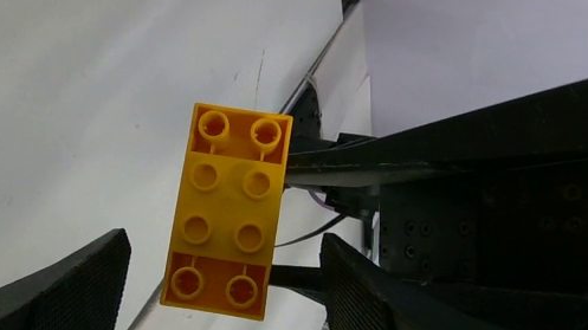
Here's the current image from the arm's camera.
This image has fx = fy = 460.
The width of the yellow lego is 1.2 in.
